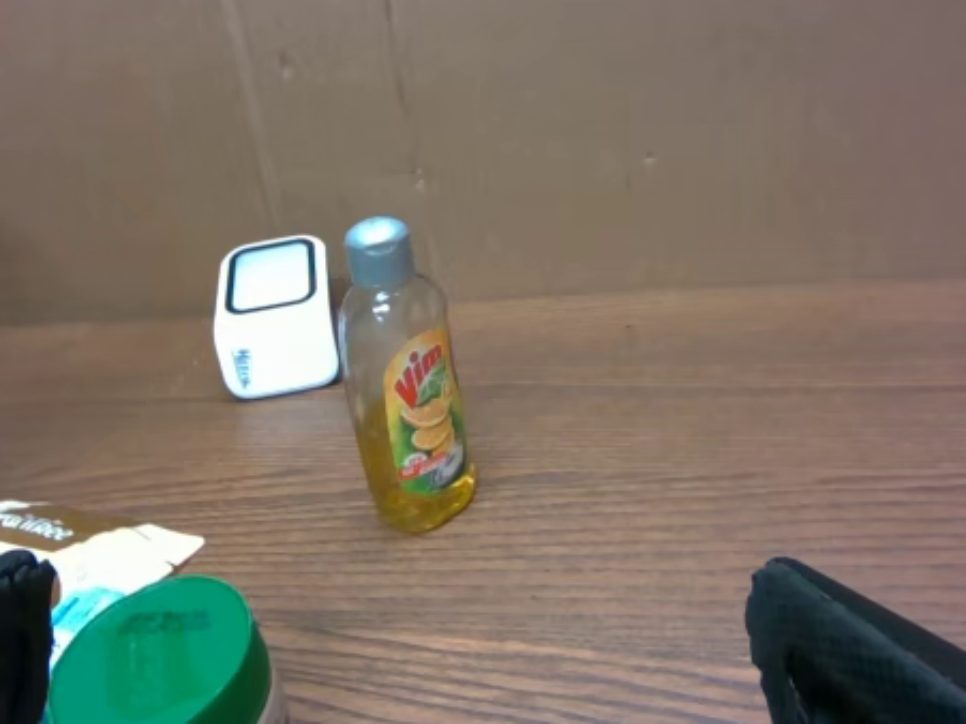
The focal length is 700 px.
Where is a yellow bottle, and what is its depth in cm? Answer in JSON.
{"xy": [393, 318], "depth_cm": 33.0}
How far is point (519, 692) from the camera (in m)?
0.278
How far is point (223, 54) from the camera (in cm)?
59.6
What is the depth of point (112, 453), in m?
0.498
